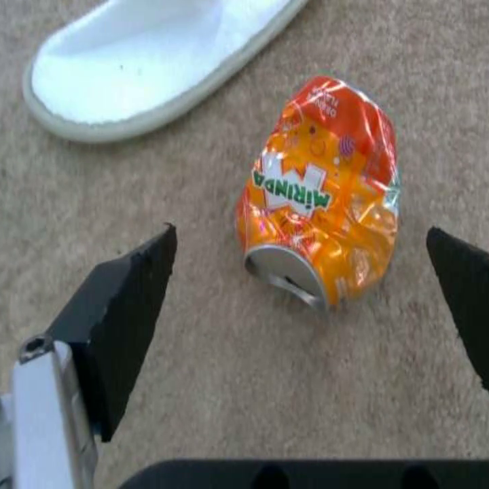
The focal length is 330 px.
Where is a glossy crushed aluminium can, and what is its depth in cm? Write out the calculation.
Pixel: (318, 206)
Edges: (259, 157), (396, 230)
Span in the image = √((396 - 259)² + (230 - 157)²) = 155 px
Real span ≈ 8.5 cm
Depth = focal length × real span / span in the image = 330 × 8.5 / 155 = 18.1 cm
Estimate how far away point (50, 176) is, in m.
0.23
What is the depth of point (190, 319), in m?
0.20
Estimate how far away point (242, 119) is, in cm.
25.8
